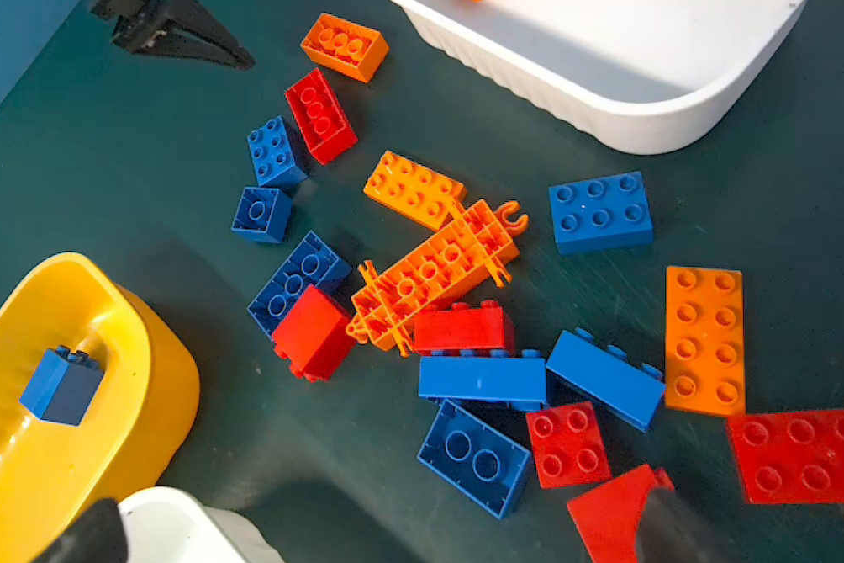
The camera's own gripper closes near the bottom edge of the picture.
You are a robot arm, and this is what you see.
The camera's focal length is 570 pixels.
Q1. What's the distance from the claw tips to the thin red plate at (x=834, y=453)?
A1. Distance is 23.1 centimetres.

